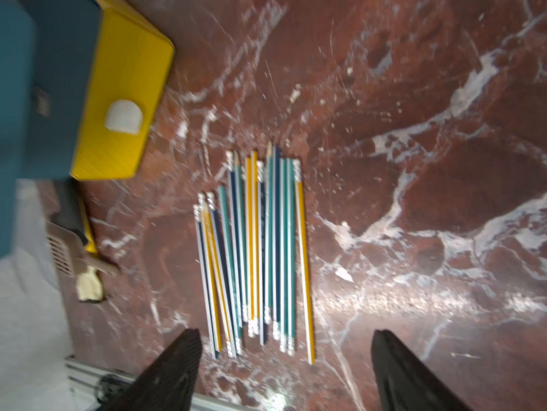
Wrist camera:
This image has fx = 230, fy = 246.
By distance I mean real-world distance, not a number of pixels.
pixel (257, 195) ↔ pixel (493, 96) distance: 197 mm
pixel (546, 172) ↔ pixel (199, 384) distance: 431 mm
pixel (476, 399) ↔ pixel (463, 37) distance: 241 mm
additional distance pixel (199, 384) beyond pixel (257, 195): 95 mm
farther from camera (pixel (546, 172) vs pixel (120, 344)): Pixel (120, 344)
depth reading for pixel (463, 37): 147 mm
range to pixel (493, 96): 142 mm
